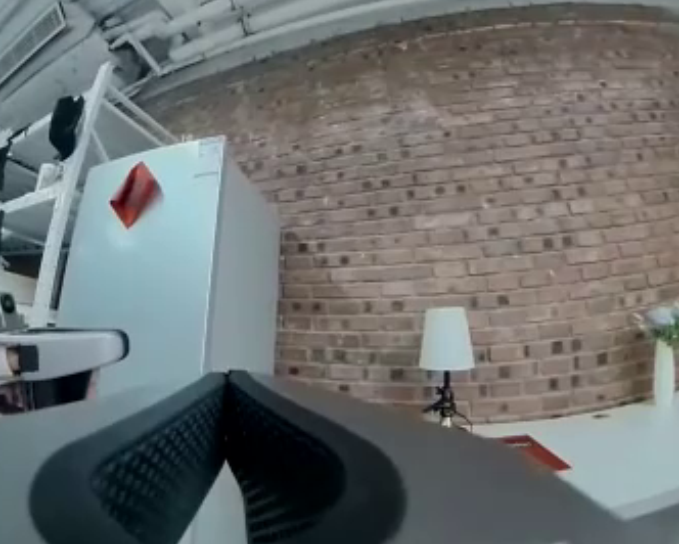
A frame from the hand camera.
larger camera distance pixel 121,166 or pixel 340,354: pixel 340,354
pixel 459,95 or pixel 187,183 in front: pixel 187,183
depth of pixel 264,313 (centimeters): 99
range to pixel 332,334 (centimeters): 116
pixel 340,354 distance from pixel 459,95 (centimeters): 117
